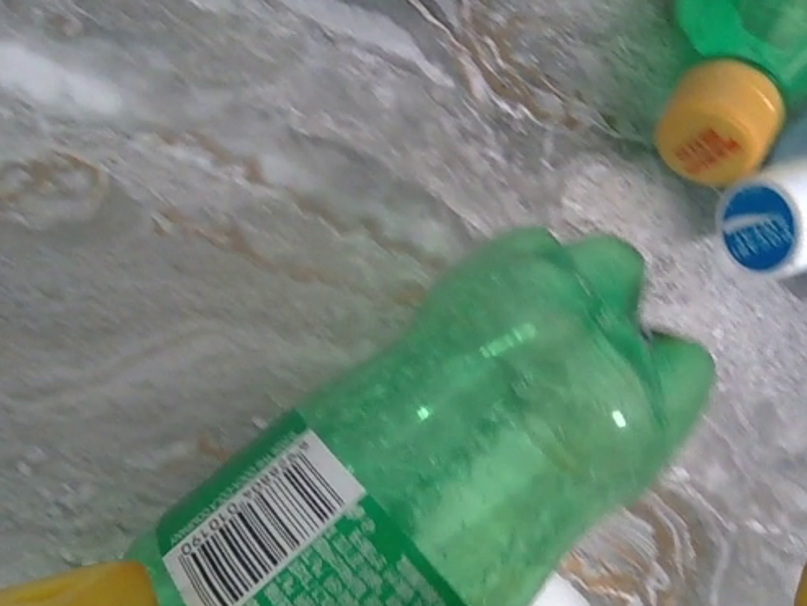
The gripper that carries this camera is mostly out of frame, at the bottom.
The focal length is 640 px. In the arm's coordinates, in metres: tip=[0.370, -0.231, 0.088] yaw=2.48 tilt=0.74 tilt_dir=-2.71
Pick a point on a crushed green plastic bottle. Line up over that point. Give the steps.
Crushed green plastic bottle: pixel (454, 472)
Where the gripper would land: (360, 553)
Gap right in the picture ≈ 0.001 m
Gap up in the picture ≈ 0.018 m
Picture right, in the arm's axes = (cos(yaw), sin(yaw)) = (cos(2.48), sin(2.48)) = (-0.789, 0.614)
Picture up, in the arm's axes = (-sin(yaw), cos(yaw)) = (-0.614, -0.789)
Move = gap right × picture right + gap up × picture up = 0.001 × (-0.789, 0.614) + 0.018 × (-0.614, -0.789) = (-0.012, -0.014) m
Target = tip + move = (0.370, -0.231) + (-0.012, -0.014) = (0.358, -0.245) m
Length of the move = √((-0.012)² + (-0.014)²) = 0.018 m
Lined up already (within 0.02 m)? 0.018 < 0.02, so yes
